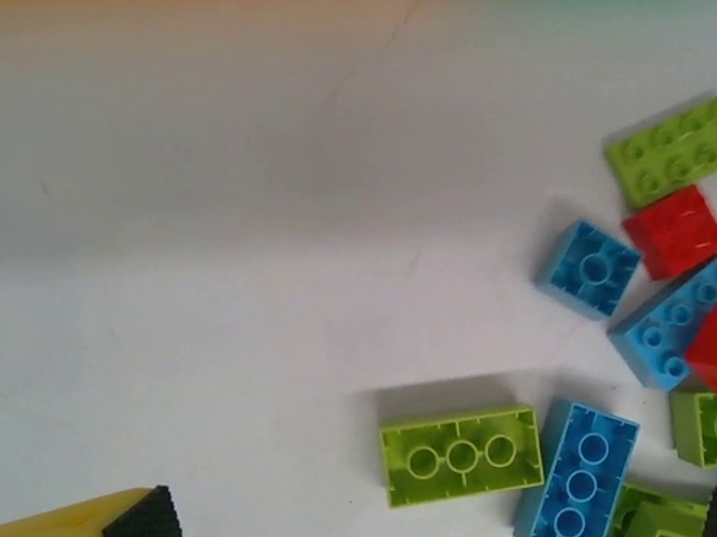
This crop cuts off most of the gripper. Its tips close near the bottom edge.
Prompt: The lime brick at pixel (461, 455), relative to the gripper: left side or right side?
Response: Right, no doubt.

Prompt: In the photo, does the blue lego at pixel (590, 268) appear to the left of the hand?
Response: No.

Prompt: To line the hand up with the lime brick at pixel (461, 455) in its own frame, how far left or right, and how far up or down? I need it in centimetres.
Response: The in-plane displacement from the gripper axis to the lime brick at pixel (461, 455) amounts to 1.1 cm right and 8.5 cm down.

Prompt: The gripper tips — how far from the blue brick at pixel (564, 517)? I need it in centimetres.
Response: 16.1 cm away.

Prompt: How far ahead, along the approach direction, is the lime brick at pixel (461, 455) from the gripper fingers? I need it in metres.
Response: About 0.114 m, forward only.

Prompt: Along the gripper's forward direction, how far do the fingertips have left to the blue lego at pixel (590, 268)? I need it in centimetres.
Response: 15.8 cm forward.

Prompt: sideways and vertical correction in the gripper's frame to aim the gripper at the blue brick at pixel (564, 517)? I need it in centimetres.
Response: The gripper should go 5.4 cm right and 11.0 cm down.

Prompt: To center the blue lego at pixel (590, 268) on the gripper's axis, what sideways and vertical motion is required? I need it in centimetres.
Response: The alignment correction needed for the blue lego at pixel (590, 268) in the tool frame is 6.7 cm right and 2.1 cm down.

